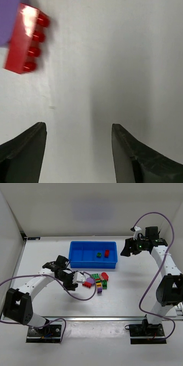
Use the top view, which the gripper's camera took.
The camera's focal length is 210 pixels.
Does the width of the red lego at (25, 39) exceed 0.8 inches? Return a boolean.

True

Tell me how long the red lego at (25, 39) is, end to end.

About 2.5 inches.

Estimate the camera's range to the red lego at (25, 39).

About 7.9 inches.

